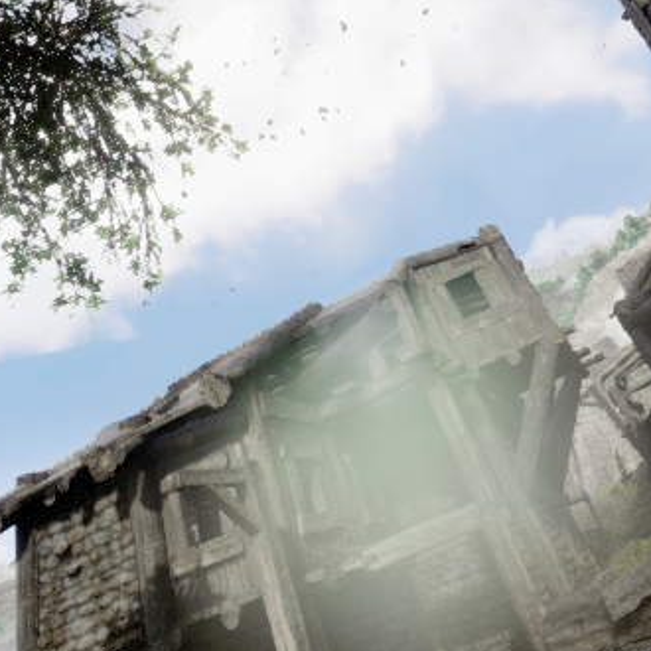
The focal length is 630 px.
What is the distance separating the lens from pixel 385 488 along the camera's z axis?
13.8 m

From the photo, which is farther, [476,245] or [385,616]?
[476,245]

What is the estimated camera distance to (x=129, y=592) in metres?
10.4

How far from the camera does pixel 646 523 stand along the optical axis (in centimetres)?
2004

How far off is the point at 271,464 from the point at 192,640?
2747 mm

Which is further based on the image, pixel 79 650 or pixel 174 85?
pixel 79 650

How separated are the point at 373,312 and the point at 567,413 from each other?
7595mm

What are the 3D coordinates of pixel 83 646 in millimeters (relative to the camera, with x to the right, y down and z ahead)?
(-3766, 5000, 10523)

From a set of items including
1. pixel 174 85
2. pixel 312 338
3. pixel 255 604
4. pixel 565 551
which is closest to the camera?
pixel 174 85

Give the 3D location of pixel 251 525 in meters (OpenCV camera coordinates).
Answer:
(-0.91, 2.51, 8.26)

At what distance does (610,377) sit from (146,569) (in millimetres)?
24344

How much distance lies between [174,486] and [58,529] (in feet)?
16.9

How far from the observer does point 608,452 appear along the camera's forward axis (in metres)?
38.8

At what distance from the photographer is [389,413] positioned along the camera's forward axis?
13860 mm

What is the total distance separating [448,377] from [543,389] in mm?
2073

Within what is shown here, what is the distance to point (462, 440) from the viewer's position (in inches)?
439

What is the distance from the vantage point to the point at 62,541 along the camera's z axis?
37.0ft

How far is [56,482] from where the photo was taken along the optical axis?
459 inches

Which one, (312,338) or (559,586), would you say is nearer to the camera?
(559,586)

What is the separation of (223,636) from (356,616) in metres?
3.89

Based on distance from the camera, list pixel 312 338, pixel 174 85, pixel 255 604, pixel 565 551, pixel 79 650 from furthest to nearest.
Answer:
1. pixel 312 338
2. pixel 565 551
3. pixel 79 650
4. pixel 255 604
5. pixel 174 85

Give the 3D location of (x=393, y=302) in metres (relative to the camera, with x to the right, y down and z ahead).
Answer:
(1.37, -0.47, 12.37)

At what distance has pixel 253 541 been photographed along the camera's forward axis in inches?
328
